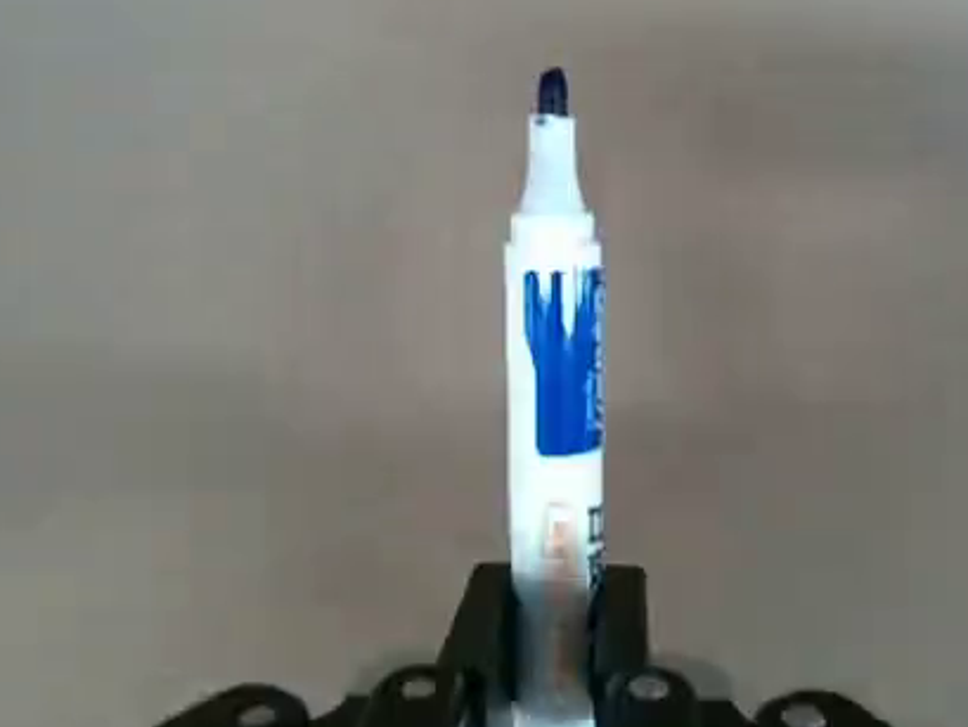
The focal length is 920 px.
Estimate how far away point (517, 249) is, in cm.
13.5
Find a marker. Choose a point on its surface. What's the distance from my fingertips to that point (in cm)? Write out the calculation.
Where the fingertips would meet: at (561, 614), depth ~ 15.6 cm
Marker: at (555, 290), depth ~ 13.3 cm
Forward = object depth - fingertip depth = 13.3 - 15.6 = -2.3 cm
Right of the fingertips ~ 0.0 cm
Down from the fingertips ~ -5.4 cm
Total distance = sqrt(forward**2 + right**2 + down**2) = sqrt((-2.3)**2 + 0.0**2 + (-5.4)**2) = 5.9 cm
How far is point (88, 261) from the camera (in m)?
0.214
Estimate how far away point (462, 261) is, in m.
0.225
